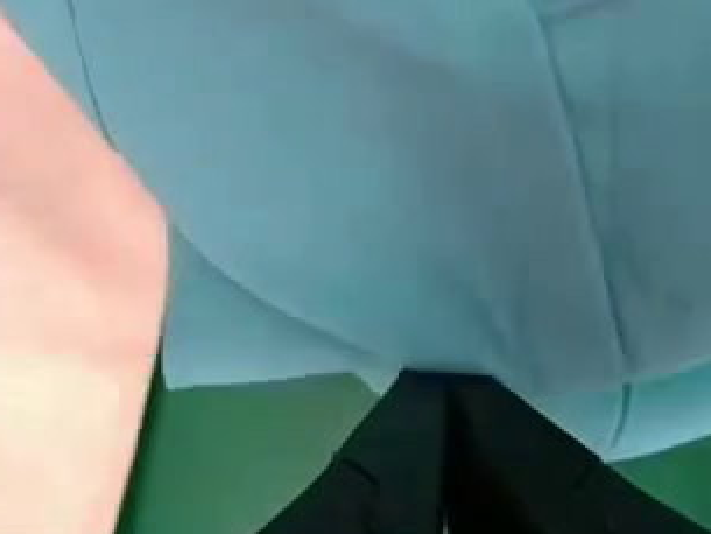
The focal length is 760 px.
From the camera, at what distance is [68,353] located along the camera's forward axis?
176mm

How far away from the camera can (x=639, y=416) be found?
5.82 inches

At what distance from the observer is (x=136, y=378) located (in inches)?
6.91

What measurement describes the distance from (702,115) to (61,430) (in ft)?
0.507

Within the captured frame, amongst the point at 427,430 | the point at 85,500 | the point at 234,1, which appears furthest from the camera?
the point at 85,500

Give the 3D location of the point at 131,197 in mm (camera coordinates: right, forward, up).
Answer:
(-50, 169, 16)

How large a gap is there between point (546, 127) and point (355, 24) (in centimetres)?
3.8

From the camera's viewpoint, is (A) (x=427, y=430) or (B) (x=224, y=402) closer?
(A) (x=427, y=430)

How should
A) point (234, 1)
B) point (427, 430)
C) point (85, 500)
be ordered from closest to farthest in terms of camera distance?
point (427, 430), point (234, 1), point (85, 500)

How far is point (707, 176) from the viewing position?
14.0 centimetres

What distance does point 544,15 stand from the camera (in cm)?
13.0

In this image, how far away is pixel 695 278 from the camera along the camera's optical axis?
14.2 cm

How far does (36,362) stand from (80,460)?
0.084ft

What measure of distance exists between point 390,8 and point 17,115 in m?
0.094

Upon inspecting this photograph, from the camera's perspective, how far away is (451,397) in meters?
0.090

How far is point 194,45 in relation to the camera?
136 mm

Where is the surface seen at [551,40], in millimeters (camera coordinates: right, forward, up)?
(34, 131, 39)

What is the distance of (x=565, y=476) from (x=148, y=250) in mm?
124

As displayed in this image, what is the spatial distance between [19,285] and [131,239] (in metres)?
0.030

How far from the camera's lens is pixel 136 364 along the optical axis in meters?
0.175

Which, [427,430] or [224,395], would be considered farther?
[224,395]

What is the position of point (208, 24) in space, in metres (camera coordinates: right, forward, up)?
(-0.026, 0.134, 0.043)
